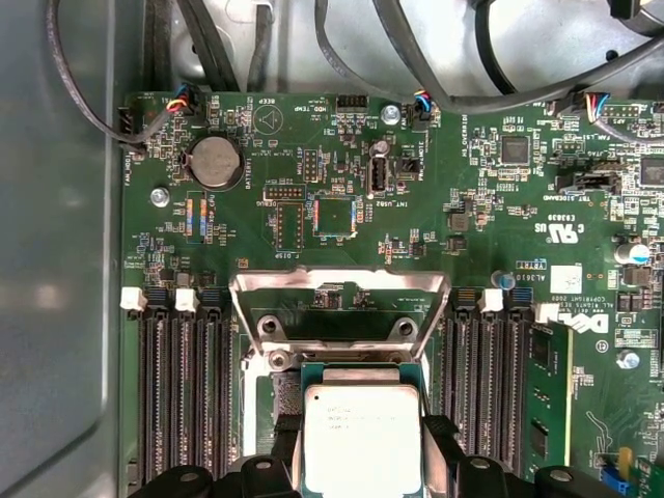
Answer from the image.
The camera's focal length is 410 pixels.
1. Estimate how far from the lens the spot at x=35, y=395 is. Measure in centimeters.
about 12.6 cm
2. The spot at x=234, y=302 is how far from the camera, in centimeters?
about 16.5 cm
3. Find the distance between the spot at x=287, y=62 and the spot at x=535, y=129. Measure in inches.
about 4.4 in
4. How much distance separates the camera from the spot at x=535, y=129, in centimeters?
about 16.9 cm
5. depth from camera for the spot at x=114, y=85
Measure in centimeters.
about 16.2 cm
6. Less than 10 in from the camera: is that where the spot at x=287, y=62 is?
yes
